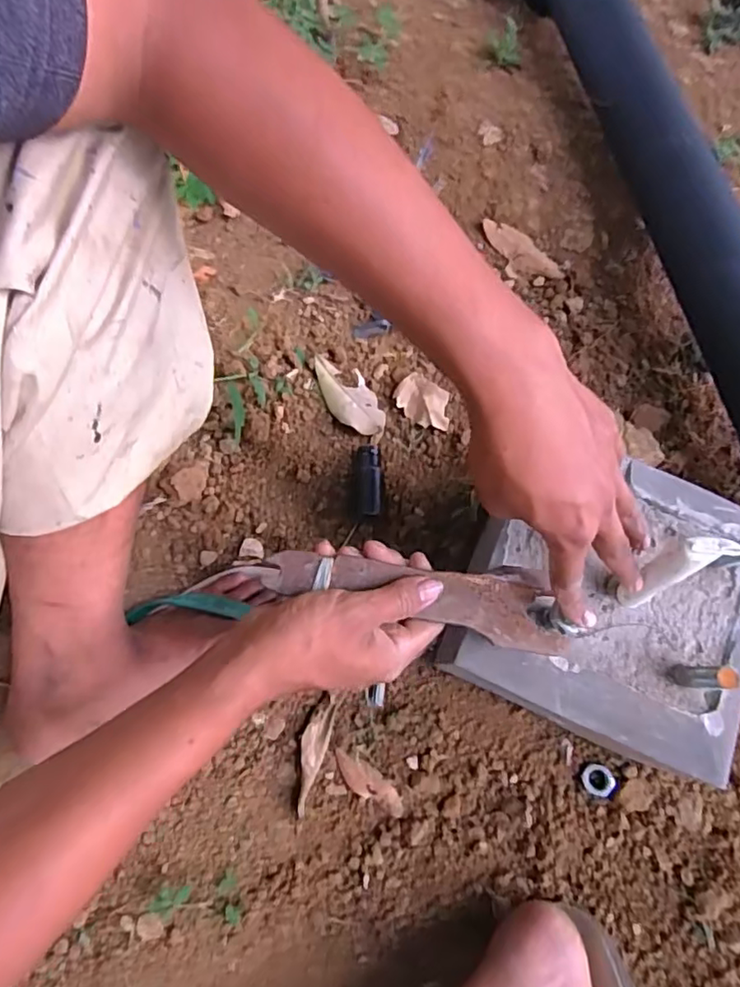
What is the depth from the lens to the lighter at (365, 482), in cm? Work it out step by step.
Edge pixels: (364, 444), (370, 519)
True size across the line of sight ≈ 7.5 cm
Size in pixels = √((370 - 364)² + (519 - 444)²) = 75 px
Focal length ≈ 600 px
Depth = focal length · true size / size in pixels = 600 · 7.5 / 75 = 60.0 cm
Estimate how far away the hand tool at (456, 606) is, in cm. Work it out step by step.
Edge pixels: (256, 567), (564, 637)
True size across the line of sight ≈ 21.1 cm
Size in pixels = √((564 - 256)² + (637 - 567)²) = 316 px
Depth = focal length · true size / size in pixels = 600 · 21.1 / 316 = 40.1 cm
